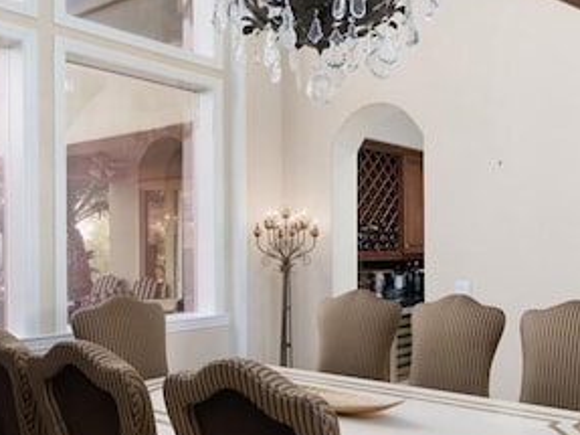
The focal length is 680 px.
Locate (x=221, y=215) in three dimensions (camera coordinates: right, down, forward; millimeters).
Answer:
(-498, -9, 5350)

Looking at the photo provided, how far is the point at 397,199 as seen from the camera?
7.75 m

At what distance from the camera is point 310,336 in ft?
18.1

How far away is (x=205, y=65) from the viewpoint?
531cm

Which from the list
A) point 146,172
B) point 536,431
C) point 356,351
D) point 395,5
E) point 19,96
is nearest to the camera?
point 536,431

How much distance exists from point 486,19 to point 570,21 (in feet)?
1.93

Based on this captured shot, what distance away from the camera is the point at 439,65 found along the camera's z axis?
460 cm

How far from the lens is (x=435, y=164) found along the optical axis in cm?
458

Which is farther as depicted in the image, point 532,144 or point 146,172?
point 146,172

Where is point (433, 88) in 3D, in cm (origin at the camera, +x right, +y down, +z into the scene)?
(99, -88, 464)

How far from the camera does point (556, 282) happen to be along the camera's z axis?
156 inches

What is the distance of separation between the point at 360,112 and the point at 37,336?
2.66 meters

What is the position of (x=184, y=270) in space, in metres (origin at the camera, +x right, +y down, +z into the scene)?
(-0.77, 0.41, 5.36)

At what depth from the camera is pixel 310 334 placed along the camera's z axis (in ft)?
18.1

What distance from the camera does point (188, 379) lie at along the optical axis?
160cm

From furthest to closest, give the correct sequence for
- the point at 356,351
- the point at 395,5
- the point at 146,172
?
1. the point at 146,172
2. the point at 356,351
3. the point at 395,5

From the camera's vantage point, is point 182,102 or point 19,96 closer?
point 19,96

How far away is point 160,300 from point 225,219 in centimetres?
77

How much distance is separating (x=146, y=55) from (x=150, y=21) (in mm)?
447

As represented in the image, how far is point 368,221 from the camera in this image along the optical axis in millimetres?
7466

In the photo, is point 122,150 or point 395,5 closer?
point 395,5

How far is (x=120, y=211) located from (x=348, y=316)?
209cm

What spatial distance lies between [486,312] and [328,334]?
0.93m
